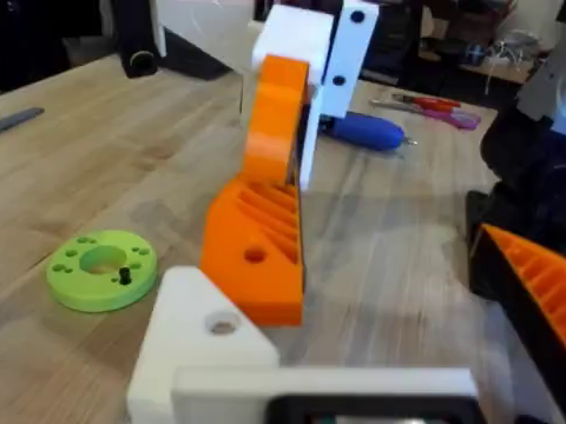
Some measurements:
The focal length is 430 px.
> Depth of the holder at pixel (72,284) minus depth of the twin mount at pixel (564,299) in cm? Leave out the unit.
21.7
> Which is farther out, the surface at (164,217) or the surface at (552,130)?
surface at (164,217)
> Tell me the distance between the twin mount at pixel (564,299) and the holder at pixel (72,284). I need it in cm. Leave out the unit.
33.2
